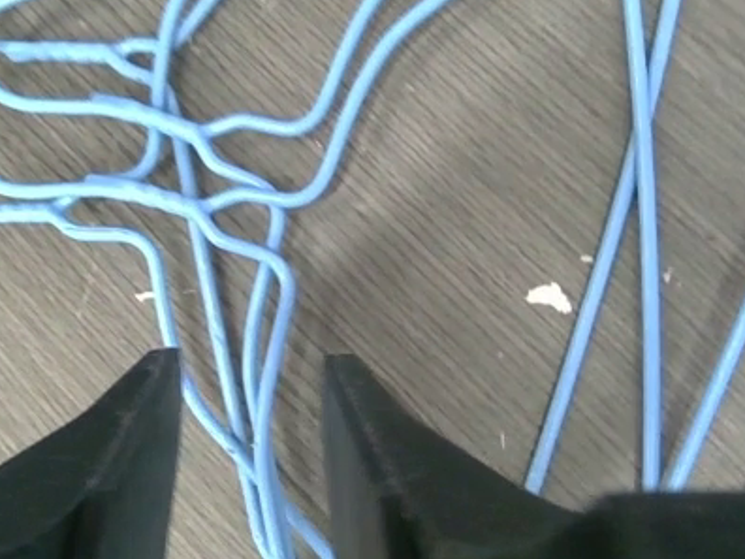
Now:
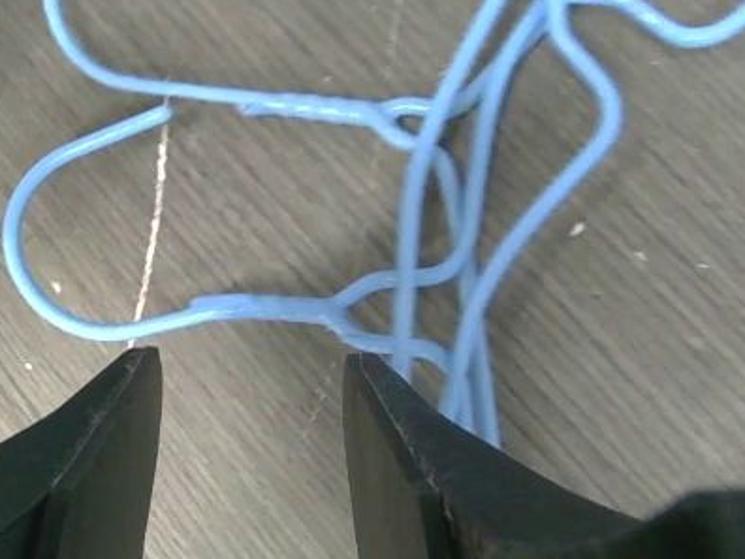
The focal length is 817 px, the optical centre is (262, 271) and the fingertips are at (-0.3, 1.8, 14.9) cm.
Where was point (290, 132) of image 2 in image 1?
[54, 70]
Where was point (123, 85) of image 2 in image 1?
out of view
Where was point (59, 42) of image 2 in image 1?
out of view
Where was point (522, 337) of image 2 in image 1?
[241, 220]
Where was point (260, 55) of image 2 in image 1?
[28, 7]
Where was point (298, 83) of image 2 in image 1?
[53, 32]
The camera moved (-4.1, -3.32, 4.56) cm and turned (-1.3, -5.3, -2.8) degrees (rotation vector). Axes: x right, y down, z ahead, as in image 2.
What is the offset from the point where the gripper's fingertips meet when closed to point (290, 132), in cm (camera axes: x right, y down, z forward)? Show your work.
Match in image 1: (54, 70)
Lens distortion: small
With the camera's turn undone = (54, 70) rotated by (1.3, 5.3, 2.8) degrees = (142, 46)
Shift in x = 142 - 290 = -148 px
Pixels from centre = 142 - 262 = -120 px
Depth = (focal length * move right - pixels from centre * move ahead) / shift = (817 * (-4.1) - (-120) * 4.56) / (-148) = (-3349.7 - (-547.2)) / (-148) = -2802.5 / (-148) = 18.9 cm
Right of the camera = (x - centre x) * depth / focal length = (290 - 262) * 18.9 / 817 = 0.6 cm
Down from the camera = (y - centre y) * depth / focal length = (132 - 271) * 18.9 / 817 = -3.2 cm
Offset = (right, down, depth) - fingertips = (0.6, -3.2, 18.9) - (-0.3, 1.8, 14.9) = (0.9, -5.0, 4.0) cm
Between the fingers? no
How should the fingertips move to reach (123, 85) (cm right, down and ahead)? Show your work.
Match in image 1: out of view, so can't triangulate
Depth by eye ≈ 19.2 cm
Right of the camera = (x - centre x) * depth / focal length = (123 - 262) * 19.2 / 817 = -3.3 cm
Down from the camera = (y - centre y) * depth / focal length = (85 - 271) * 19.2 / 817 = -4.4 cm
Offset = (right, down, depth) - fingertips = (-3.3, -4.4, 19.2) - (-0.3, 1.8, 14.9) = (-3.0, -6.2, 4.3) cm
Between the fingers? no
